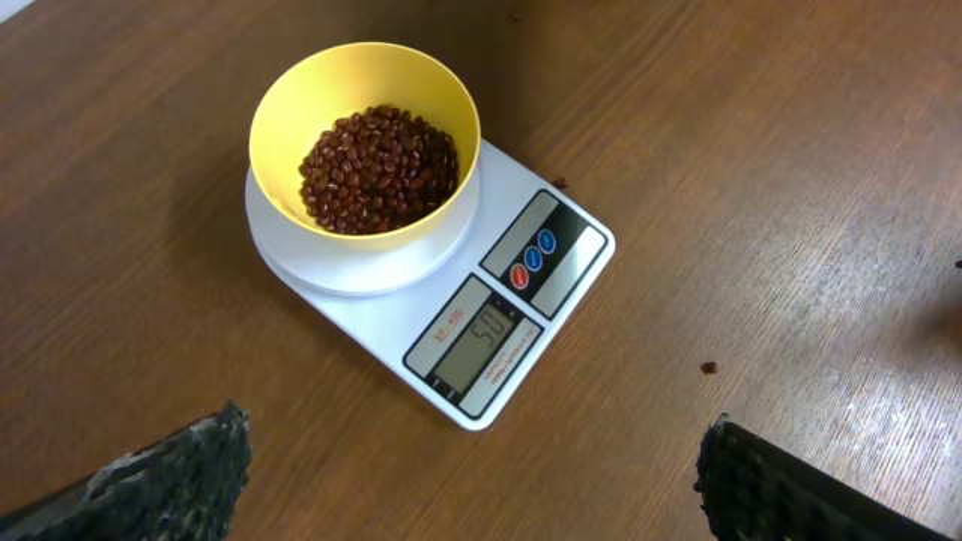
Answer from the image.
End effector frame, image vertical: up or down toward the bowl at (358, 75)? up
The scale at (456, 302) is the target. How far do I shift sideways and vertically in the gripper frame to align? left by 15 mm; down by 72 mm
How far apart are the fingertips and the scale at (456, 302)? approx. 196 mm
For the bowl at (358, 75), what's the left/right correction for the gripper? left by 72 mm
